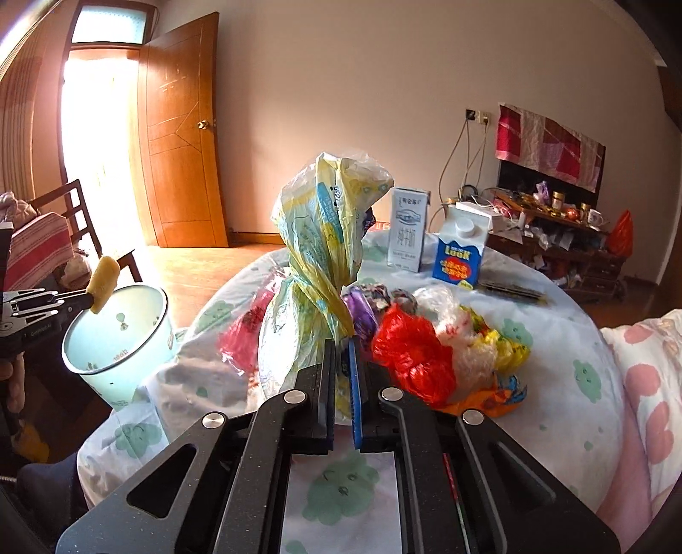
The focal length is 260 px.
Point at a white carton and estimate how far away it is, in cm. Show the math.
Location: (408, 212)
Edge pixels: (390, 227), (425, 231)
Apparent size = √((425 − 390)² + (231 − 227)²) = 35 px
True size ≈ 5.5 cm
Depth = focal length × true size ÷ apparent size = 260 × 5.5 ÷ 35 = 40.9 cm
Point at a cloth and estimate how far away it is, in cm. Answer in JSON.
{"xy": [531, 141], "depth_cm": 110.1}
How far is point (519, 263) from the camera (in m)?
0.429
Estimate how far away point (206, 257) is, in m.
1.818
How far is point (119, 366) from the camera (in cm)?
23.2
